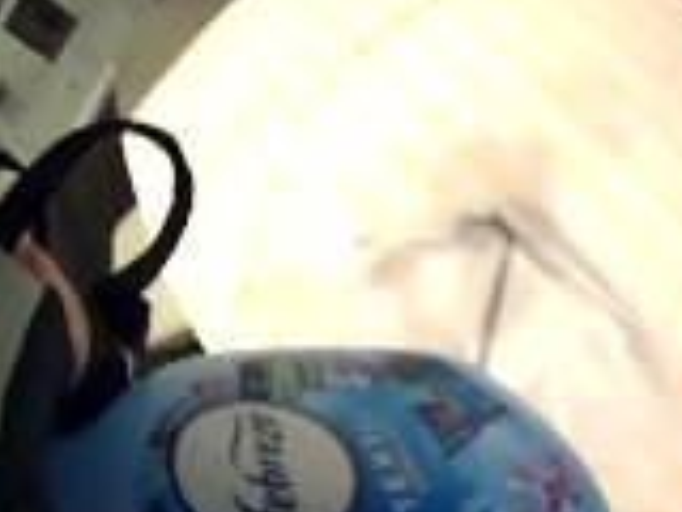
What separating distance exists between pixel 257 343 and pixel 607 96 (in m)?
0.46

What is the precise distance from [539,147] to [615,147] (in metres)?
0.08

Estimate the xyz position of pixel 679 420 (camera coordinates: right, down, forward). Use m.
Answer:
(0.307, 0.176, 0.199)

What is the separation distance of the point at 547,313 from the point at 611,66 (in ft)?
0.93

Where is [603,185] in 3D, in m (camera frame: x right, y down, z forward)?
(0.239, -0.065, 0.255)

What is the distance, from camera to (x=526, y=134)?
0.29 m

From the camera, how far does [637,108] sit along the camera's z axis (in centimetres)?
24.2

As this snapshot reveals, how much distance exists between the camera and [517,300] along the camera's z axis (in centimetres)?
27.8

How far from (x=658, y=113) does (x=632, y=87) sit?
4.1 centimetres

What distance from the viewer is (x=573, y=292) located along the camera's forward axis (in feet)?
0.85

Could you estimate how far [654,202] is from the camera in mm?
230

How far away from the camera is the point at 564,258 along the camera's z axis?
0.868 ft

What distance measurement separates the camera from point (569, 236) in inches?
10.43

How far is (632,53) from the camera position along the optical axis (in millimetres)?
245

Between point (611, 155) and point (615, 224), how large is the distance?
0.07 metres

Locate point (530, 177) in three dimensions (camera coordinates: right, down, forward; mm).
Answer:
(173, -74, 285)

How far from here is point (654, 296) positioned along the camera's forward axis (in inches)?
8.87
